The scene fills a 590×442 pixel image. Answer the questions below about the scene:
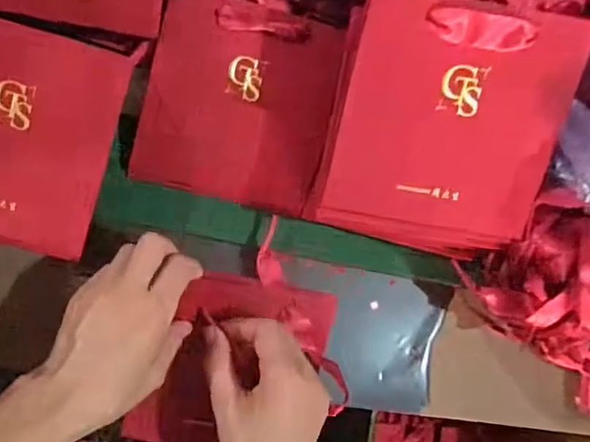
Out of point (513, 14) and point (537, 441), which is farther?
point (537, 441)

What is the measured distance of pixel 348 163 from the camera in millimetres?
418

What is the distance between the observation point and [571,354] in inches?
18.84

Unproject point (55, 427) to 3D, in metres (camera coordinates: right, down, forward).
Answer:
(-0.140, 0.121, 0.301)

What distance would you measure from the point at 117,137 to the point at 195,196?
7.4cm

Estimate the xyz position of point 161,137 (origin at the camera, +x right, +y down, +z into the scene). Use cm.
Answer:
(-10.3, -6.4, 41.9)

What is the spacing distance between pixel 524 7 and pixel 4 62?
330 millimetres

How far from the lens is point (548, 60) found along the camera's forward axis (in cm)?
38.0

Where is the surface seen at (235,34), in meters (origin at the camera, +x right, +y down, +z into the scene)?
(-0.046, -0.136, 0.416)

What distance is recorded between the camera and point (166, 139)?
0.420 metres

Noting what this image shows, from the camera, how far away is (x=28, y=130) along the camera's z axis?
1.159ft

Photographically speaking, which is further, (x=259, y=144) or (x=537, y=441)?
(x=537, y=441)

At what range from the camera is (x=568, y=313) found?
427 millimetres

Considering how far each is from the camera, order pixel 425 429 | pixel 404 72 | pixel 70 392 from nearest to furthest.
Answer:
pixel 70 392 → pixel 404 72 → pixel 425 429

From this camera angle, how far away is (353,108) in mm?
400

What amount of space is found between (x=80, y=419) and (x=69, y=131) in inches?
7.48

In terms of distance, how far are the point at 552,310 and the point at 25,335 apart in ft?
1.265

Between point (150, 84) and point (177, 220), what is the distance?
0.104m

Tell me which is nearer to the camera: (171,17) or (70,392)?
(70,392)

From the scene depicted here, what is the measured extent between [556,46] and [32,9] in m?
0.343

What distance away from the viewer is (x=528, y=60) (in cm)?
37.8

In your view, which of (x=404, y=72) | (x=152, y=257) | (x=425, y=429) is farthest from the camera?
(x=425, y=429)

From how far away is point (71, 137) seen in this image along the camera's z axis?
366mm
